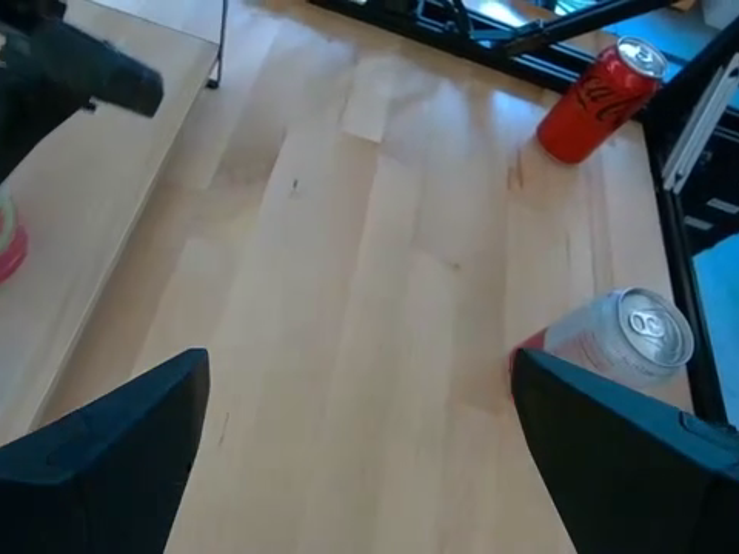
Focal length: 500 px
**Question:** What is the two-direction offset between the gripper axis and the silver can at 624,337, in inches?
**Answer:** To line the gripper up with the silver can at 624,337 in its own frame, it should move 7.3 inches to the right and 3.2 inches down.

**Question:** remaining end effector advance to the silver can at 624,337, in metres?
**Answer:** Around 0.181 metres forward.

